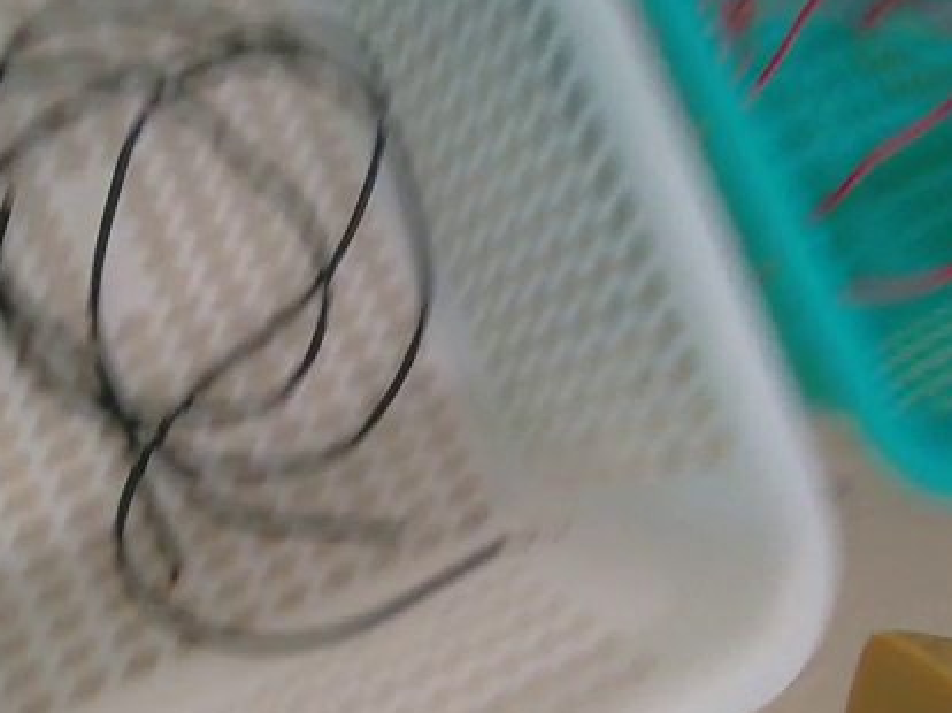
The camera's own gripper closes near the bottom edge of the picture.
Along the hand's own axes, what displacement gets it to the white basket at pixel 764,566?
Right by 0.088 meters, down by 0.066 meters, forward by 0.099 meters
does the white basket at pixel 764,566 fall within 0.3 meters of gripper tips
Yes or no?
Yes
